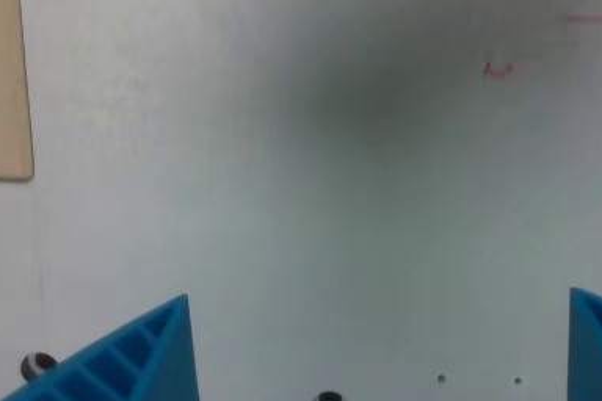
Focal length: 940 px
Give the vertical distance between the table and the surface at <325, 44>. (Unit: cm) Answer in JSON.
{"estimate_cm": 0}

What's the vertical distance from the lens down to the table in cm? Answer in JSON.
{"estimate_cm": 39}

